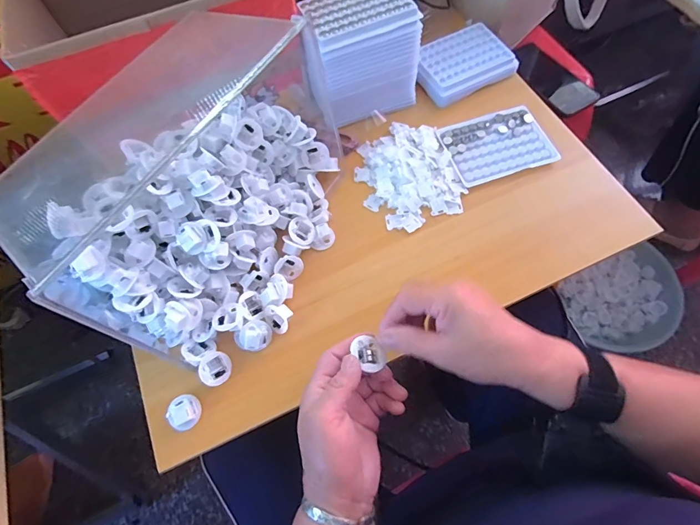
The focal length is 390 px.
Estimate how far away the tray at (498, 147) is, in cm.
50.7
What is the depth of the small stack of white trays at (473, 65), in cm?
55.1
